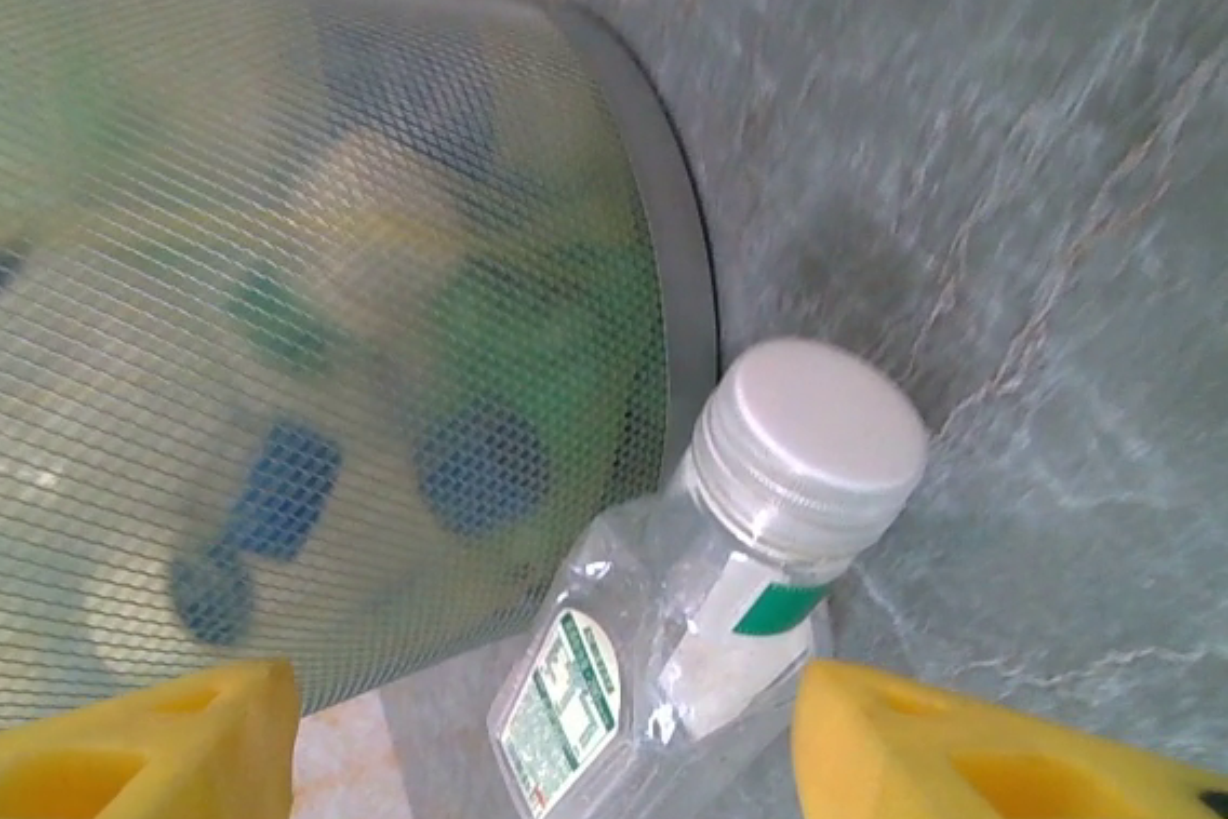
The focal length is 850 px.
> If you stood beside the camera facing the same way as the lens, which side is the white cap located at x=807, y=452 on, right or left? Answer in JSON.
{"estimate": "right"}
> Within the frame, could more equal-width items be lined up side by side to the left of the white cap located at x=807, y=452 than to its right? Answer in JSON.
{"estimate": "yes"}
